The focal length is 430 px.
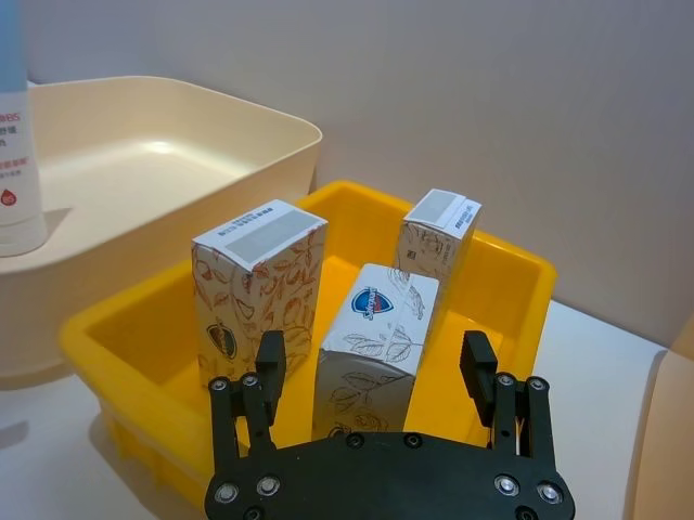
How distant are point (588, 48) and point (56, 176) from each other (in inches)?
18.80

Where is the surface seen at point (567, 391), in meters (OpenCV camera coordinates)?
(0.153, 0.093, 0.296)

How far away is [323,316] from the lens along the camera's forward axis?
31.2 cm

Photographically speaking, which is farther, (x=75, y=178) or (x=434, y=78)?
(x=75, y=178)

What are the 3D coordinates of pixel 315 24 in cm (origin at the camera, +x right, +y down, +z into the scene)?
(-3.2, -22.0, 39.6)

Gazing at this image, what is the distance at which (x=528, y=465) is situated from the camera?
0.370 feet

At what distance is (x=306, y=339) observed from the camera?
0.843ft

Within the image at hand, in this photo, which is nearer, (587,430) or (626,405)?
(587,430)

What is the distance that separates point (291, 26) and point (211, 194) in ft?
0.746

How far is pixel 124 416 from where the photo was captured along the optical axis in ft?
0.489

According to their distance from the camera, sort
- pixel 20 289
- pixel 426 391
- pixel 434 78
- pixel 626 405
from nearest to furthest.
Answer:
pixel 20 289, pixel 426 391, pixel 626 405, pixel 434 78

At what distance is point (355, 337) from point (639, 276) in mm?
315

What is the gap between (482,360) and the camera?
156 millimetres

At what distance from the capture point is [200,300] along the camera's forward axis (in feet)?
0.662

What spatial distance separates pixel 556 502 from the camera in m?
0.106

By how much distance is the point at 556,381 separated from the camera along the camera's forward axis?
301mm

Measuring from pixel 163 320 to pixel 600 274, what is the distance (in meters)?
0.349

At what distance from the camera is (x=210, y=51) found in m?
0.466

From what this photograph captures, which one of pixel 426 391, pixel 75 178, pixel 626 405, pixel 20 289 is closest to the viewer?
pixel 20 289

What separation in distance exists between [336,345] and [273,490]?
0.051 m

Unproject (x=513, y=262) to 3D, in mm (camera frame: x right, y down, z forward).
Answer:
(115, 2, 298)

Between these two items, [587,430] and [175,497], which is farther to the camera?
[587,430]

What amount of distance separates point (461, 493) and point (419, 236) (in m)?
0.154
